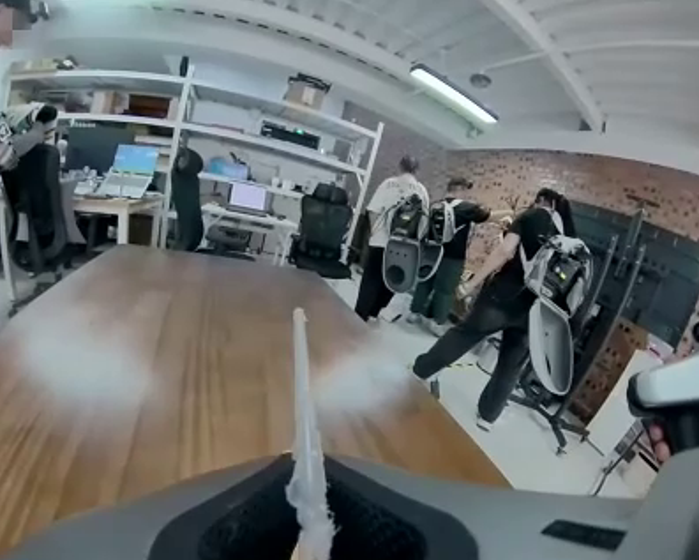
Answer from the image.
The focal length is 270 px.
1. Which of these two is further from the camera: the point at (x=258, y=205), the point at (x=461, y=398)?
the point at (x=258, y=205)
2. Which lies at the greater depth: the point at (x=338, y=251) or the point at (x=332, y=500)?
the point at (x=338, y=251)
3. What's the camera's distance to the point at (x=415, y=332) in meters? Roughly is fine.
2.9 m
